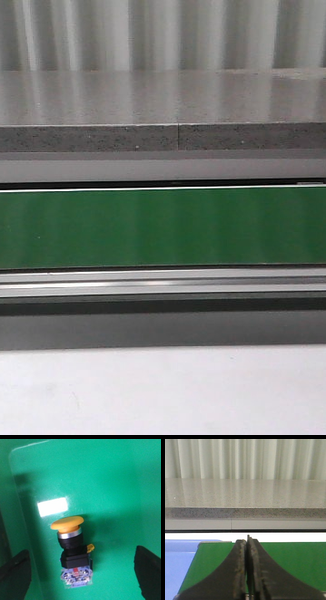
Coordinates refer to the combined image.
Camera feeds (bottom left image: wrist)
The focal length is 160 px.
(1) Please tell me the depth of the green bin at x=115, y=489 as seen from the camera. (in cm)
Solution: Maybe 20.3 cm.
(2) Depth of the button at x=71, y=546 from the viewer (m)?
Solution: Approximately 0.182 m.
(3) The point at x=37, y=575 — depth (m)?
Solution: 0.217 m, roughly.
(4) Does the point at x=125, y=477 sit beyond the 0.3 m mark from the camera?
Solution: Nope
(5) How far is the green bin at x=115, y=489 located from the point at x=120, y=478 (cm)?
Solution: I get 1.5 cm.
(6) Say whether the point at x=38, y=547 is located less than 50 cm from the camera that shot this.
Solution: Yep
